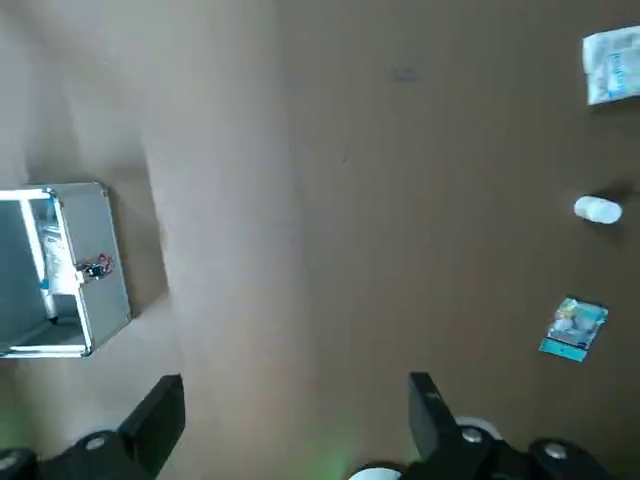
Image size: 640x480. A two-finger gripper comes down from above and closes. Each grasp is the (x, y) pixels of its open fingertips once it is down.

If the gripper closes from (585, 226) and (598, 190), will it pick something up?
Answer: Yes

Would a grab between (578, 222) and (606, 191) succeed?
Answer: Yes

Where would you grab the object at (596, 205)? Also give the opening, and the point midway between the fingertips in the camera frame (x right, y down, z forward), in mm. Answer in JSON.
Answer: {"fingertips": [[588, 226], [604, 191]], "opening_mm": 52, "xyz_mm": [393, -46, 549]}

